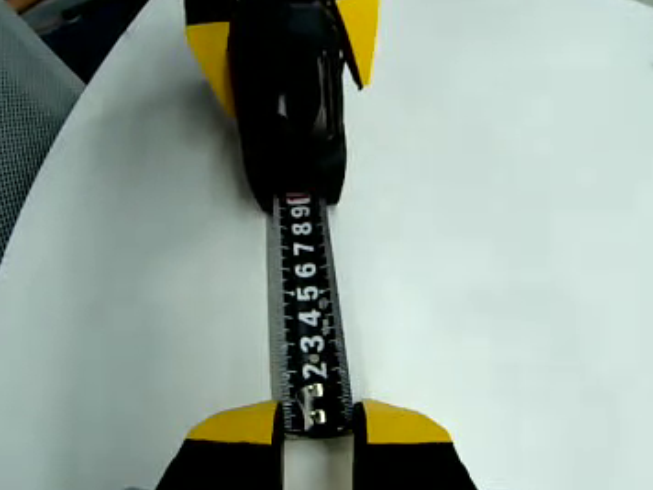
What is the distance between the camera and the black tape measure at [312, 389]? I'd estimate 11.7 cm.
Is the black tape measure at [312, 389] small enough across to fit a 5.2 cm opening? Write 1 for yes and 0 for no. 1
